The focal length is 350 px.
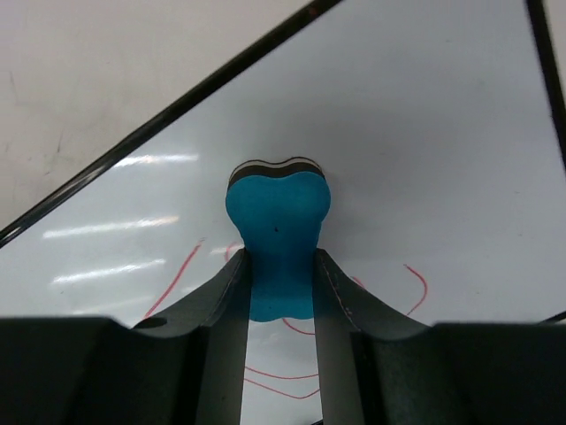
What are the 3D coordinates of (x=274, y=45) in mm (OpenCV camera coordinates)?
(-4, -64, 128)

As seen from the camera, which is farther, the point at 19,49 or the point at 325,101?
the point at 19,49

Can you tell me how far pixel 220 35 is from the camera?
1.017 ft

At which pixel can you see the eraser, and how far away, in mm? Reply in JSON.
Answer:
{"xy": [279, 226], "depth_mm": 136}

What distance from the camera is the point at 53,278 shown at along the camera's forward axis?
171mm

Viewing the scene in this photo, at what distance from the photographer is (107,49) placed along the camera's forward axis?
0.342m

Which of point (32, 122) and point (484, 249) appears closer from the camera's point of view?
point (484, 249)

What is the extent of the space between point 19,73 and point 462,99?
443 mm

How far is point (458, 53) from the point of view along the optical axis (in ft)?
0.437

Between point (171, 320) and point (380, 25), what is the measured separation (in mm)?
123

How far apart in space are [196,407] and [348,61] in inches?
4.89

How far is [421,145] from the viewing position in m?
0.150

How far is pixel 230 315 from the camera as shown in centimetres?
8.6

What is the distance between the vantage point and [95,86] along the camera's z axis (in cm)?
34.1

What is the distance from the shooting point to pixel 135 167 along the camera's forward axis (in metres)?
0.146

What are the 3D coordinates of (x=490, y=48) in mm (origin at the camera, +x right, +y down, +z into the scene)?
(80, -66, 133)

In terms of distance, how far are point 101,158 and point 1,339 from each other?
128mm

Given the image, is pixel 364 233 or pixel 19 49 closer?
pixel 364 233
